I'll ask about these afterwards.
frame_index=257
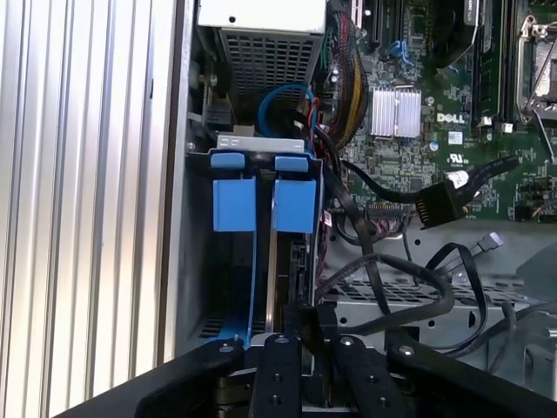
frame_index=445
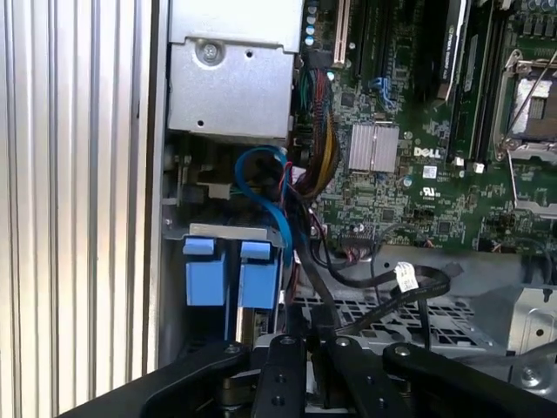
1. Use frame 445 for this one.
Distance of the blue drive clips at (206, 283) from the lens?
199 mm
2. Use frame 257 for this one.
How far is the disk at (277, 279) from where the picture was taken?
180 mm
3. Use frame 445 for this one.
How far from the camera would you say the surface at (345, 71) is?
312 mm
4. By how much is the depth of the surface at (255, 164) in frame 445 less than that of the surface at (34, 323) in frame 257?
61 mm
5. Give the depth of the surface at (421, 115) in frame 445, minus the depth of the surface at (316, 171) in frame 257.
142 mm
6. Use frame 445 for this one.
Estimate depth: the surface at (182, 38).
170 mm
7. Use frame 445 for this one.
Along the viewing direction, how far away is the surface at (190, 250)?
192 mm
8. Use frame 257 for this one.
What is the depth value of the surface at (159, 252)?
327 mm
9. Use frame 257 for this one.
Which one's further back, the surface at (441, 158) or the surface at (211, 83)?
the surface at (441, 158)
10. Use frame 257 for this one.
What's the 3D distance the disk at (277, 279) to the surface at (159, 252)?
185 mm
